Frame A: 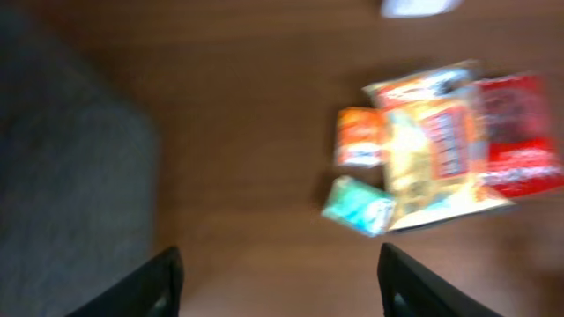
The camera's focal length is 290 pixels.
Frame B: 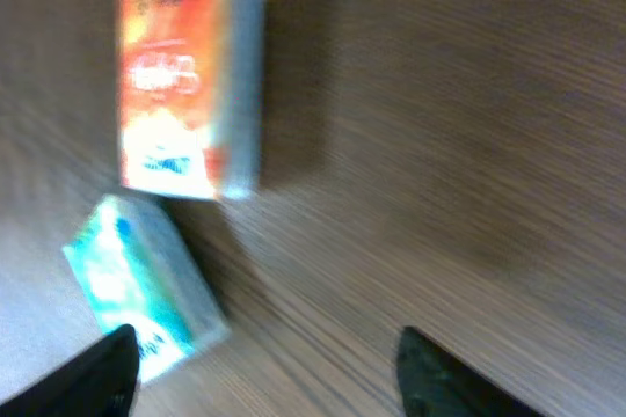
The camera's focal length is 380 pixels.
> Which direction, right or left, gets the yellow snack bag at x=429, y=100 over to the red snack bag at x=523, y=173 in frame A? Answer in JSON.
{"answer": "right"}
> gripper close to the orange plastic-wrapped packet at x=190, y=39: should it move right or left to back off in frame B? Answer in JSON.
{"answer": "right"}
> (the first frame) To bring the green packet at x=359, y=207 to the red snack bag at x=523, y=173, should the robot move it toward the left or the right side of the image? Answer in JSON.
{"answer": "right"}
